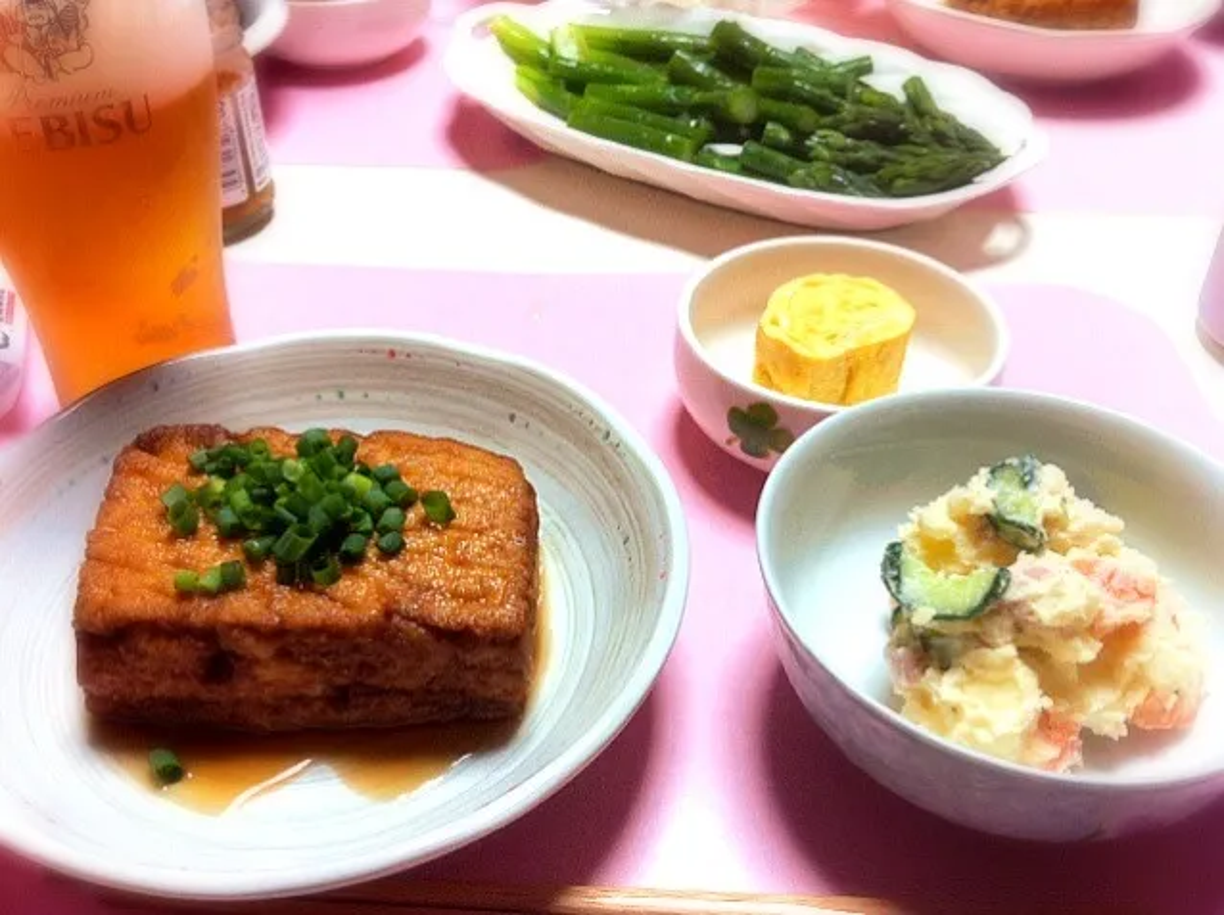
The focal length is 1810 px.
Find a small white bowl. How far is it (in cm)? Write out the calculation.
Position in the image: (745, 294)
Opposite edges: (676, 359), (994, 305)
Span in pixels = √((994 − 676)² + (359 − 305)²) = 323 px
Real span ≈ 10.0 cm
Depth = focal length × real span / span in pixels = 1810 × 10.0 / 323 = 56.0 cm
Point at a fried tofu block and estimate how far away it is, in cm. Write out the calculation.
Position in the image: (300, 633)
Opposite edges: (77, 614), (538, 591)
Span in pixels = √((538 − 77)² + (614 − 591)²) = 462 px
Real span ≈ 11.1 cm
Depth = focal length × real span / span in pixels = 1810 × 11.1 / 462 = 43.5 cm
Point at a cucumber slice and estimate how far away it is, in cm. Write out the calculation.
Position in the image: (941, 586)
Opposite edges: (881, 574), (1002, 595)
Span in pixels = √((1002 − 881)² + (595 − 574)²) = 123 px
Real span ≈ 2.8 cm
Depth = focal length × real span / span in pixels = 1810 × 2.8 / 123 = 41.2 cm
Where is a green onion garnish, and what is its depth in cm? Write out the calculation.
Position in the image: (296, 511)
Opposite edges: (169, 518), (449, 499)
Span in pixels = √((449 − 169)² + (518 − 499)²) = 281 px
Real span ≈ 7.0 cm
Depth = focal length × real span / span in pixels = 1810 × 7.0 / 281 = 45.1 cm
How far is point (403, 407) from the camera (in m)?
0.515
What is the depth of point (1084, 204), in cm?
66.8
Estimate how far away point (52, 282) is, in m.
0.498
